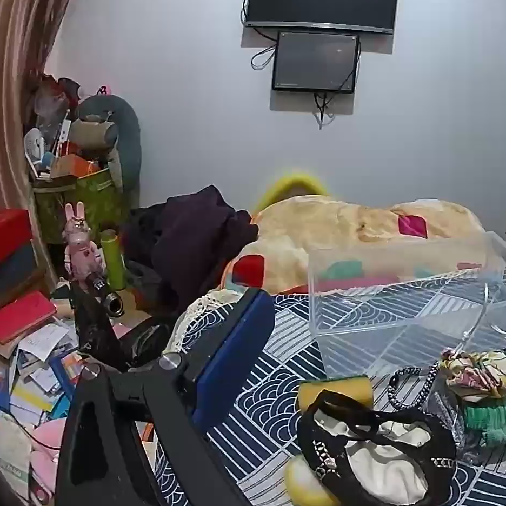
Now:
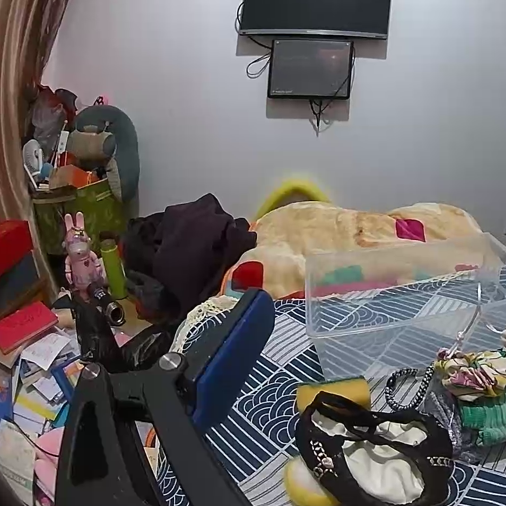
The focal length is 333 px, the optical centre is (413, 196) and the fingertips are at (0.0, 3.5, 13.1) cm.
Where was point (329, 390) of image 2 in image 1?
[332, 388]
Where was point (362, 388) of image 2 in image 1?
[364, 387]
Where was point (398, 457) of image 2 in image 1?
[400, 457]
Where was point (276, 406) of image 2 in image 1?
[277, 403]
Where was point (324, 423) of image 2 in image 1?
[326, 422]
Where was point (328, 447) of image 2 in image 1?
[331, 447]
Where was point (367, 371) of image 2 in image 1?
[369, 369]
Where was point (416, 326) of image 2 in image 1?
[419, 325]
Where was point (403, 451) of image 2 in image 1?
[406, 452]
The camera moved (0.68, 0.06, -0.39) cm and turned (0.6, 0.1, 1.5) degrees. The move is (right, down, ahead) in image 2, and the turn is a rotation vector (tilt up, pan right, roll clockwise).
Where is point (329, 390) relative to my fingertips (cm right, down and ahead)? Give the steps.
Match in image 1: (332, 388)
Lens distortion: too large to triangulate
Depth by eye ≈ 24.0 cm
Right of the camera ≈ -7.1 cm
Down from the camera ≈ 16.4 cm
Offset = (right, down, depth) - fingertips = (-7.1, 16.4, 24.0) - (0.0, 3.5, 13.1) = (-7.1, 12.9, 10.9) cm
Would closing now pinch that exact spot? no
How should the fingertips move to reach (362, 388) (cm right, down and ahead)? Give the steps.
Match in image 1: (364, 387)
Lens distortion: too large to triangulate
Depth by eye ≈ 24.8 cm
Right of the camera ≈ -4.4 cm
Down from the camera ≈ 16.4 cm
Offset = (right, down, depth) - fingertips = (-4.4, 16.4, 24.8) - (0.0, 3.5, 13.1) = (-4.4, 12.9, 11.7) cm
Would closing now pinch that exact spot? no
